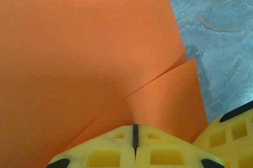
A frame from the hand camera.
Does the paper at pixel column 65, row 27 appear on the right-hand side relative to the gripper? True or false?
false

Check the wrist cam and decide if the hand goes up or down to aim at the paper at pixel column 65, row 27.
up

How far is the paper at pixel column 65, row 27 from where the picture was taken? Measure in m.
0.077 m

